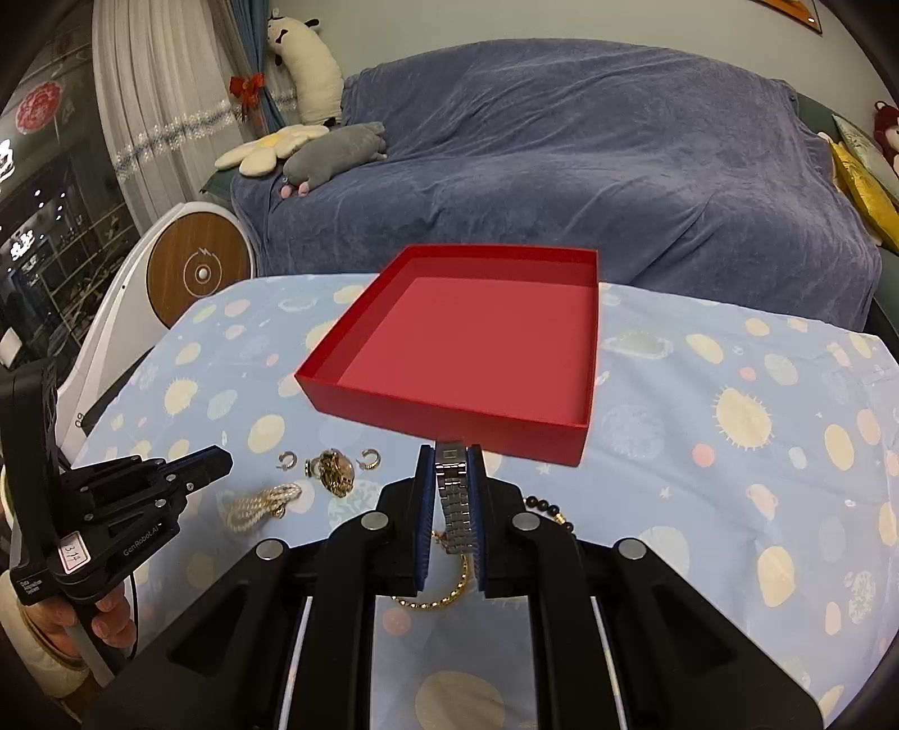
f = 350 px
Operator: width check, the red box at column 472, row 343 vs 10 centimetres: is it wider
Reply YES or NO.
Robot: YES.
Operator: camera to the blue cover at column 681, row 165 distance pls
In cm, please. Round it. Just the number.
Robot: 72
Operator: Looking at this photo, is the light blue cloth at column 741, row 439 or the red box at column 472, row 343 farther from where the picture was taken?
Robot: red box
